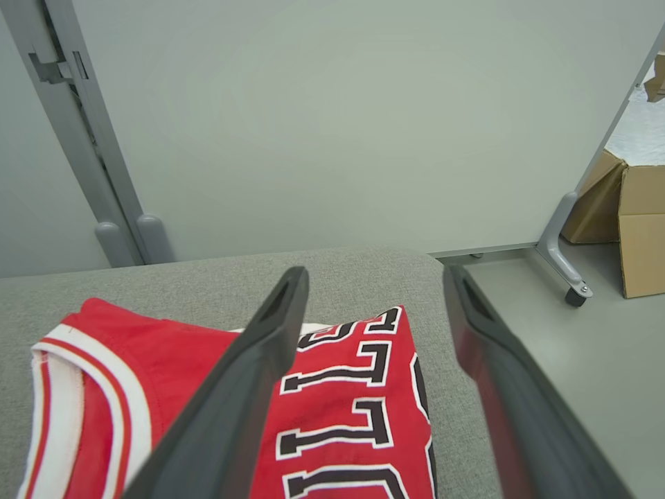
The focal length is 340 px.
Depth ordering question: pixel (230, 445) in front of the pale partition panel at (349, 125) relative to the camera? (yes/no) yes
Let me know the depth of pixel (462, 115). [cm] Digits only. 55.9
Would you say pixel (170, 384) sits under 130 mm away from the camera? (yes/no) no
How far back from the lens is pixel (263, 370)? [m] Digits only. 0.078
